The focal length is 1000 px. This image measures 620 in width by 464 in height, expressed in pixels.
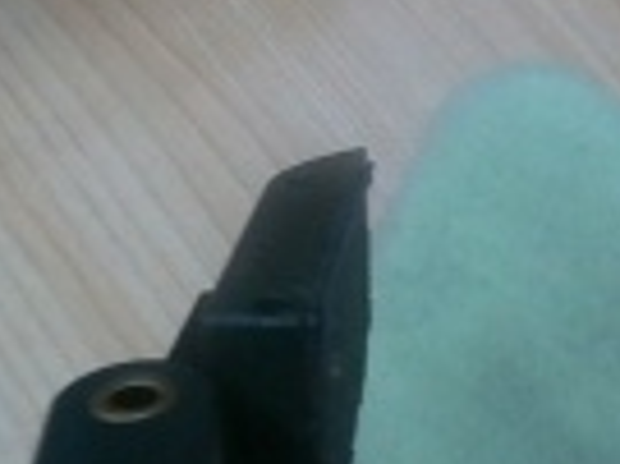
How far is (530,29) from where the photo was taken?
0.792 ft

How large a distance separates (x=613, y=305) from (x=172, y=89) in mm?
117

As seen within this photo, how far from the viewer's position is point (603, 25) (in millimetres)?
240

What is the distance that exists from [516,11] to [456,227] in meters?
0.080

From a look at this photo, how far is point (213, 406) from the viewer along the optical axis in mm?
72

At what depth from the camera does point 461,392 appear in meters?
0.177

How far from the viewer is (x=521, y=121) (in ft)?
0.650

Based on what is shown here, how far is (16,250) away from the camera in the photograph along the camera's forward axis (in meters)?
0.222

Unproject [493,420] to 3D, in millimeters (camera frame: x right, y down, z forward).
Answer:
(33, 33, 174)

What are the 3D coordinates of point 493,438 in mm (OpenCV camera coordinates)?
(32, 36, 172)

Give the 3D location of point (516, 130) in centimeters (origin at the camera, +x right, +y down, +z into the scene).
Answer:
(4.2, -2.0, 19.7)

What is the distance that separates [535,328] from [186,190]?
86 millimetres

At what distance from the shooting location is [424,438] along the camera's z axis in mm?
174

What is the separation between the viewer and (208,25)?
9.82 inches

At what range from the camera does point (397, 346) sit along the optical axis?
185mm
